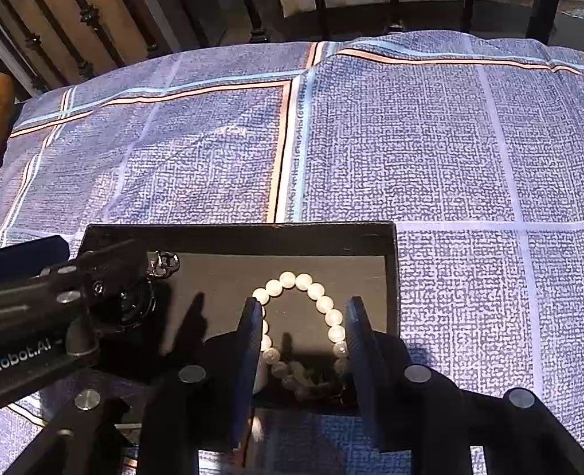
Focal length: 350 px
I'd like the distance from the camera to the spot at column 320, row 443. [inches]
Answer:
6.6 in
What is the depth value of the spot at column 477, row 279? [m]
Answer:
0.186 m
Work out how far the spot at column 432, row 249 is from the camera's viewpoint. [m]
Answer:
0.202 m
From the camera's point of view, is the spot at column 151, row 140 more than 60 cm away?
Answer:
no
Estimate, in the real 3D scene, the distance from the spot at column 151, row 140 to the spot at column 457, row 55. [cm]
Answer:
28.6 cm
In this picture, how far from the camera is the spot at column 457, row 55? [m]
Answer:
0.260 m
